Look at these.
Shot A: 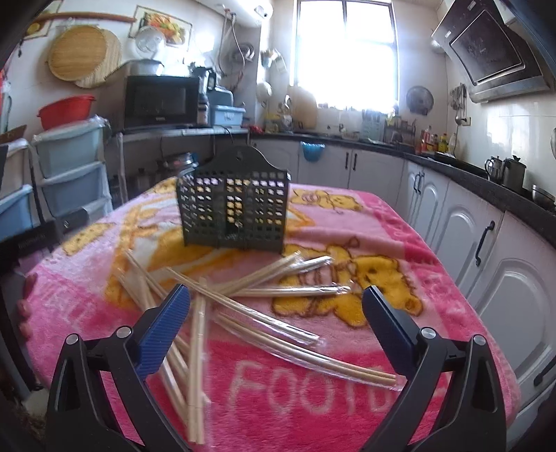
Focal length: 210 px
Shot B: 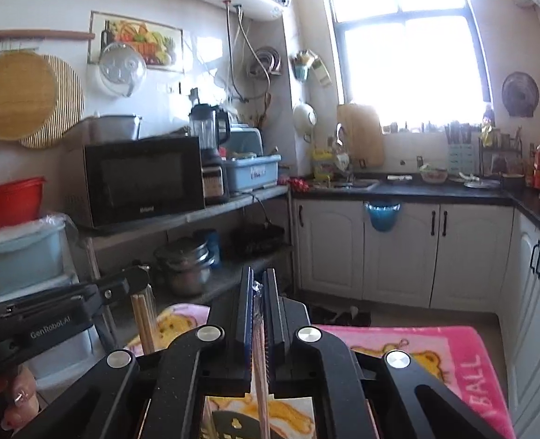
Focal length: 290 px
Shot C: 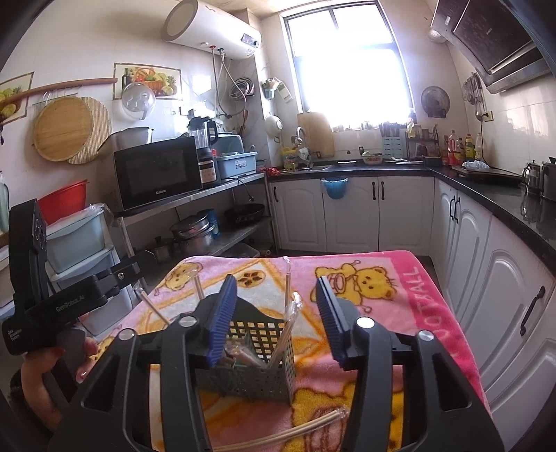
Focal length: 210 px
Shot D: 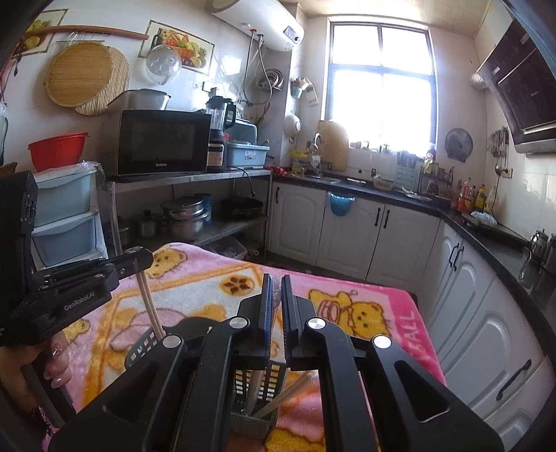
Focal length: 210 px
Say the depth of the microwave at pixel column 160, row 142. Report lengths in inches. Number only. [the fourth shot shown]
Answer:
27.8
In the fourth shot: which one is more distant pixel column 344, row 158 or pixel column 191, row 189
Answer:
pixel column 344, row 158
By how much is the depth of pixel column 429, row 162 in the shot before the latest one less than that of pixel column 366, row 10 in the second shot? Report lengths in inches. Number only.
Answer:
18.9
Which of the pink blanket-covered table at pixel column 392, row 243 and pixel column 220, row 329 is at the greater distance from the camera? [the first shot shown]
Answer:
pink blanket-covered table at pixel column 392, row 243
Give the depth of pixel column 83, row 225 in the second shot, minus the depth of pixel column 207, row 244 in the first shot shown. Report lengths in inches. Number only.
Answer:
18.4
